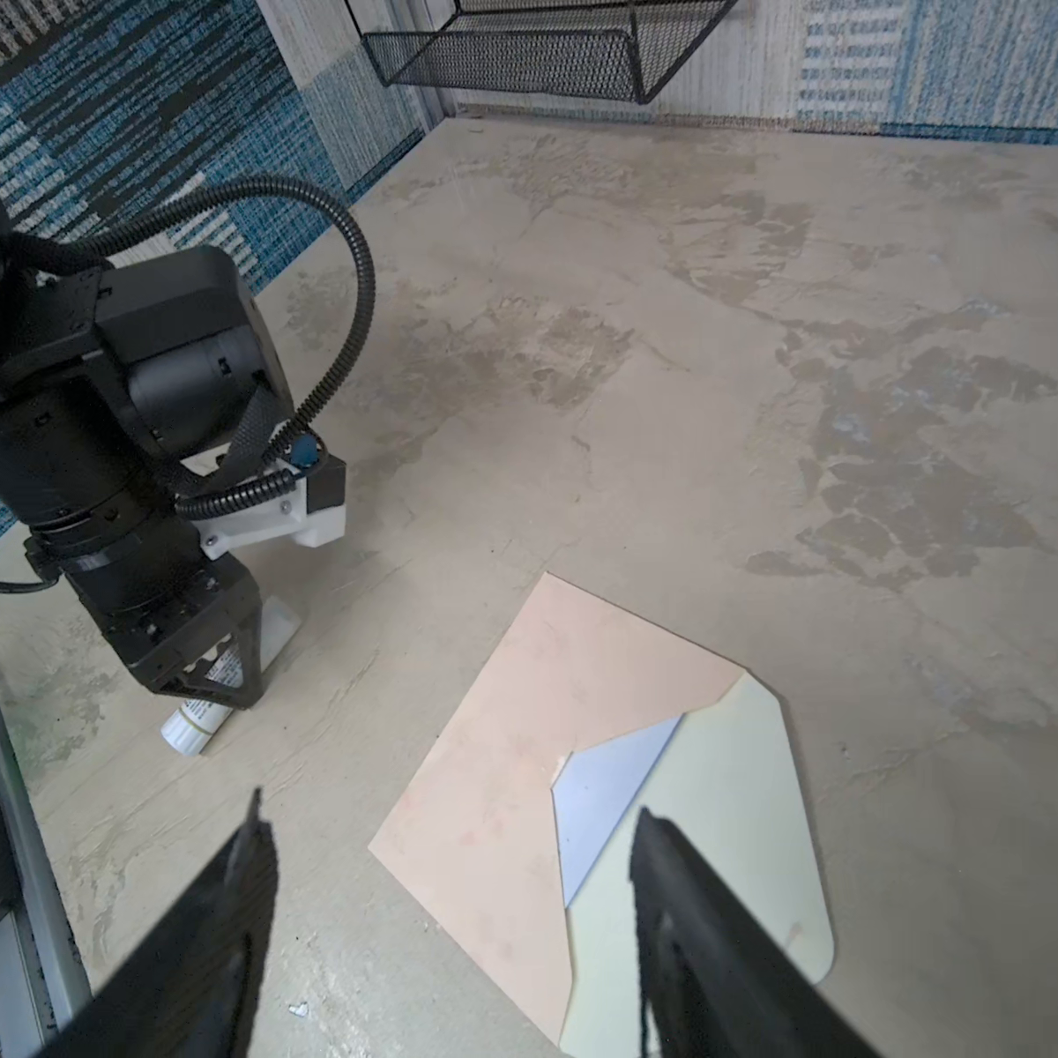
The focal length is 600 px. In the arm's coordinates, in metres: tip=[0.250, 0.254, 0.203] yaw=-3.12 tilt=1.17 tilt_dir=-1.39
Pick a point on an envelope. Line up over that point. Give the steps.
Envelope: at (584, 674)
Where the gripper would land: (613, 958)
Gap right in the image ≈ 0.005 m (measured in the arm's xy plane; from this camera angle, the point appears left of the landing spot)
Gap up in the image ≈ 0.109 m
Image right, in the arm's axes = (cos(yaw), sin(yaw)) = (cos(-3.12), sin(-3.12)) = (-1.000, -0.022)
Image up, in the arm's axes = (-sin(yaw), cos(yaw)) = (0.022, -1.000)
Move = gap right × image right + gap up × image up = 0.005 × (-1.000, -0.022) + 0.109 × (0.022, -1.000) = (-0.003, -0.109) m
Goal = tip + move = (0.250, 0.254) + (-0.003, -0.109) = (0.247, 0.145) m
Length of the move = √((-0.003)² + (-0.109)²) = 0.109 m
Lined up to begin with (within 0.02 m)? 0.109 ≥ 0.02, so no
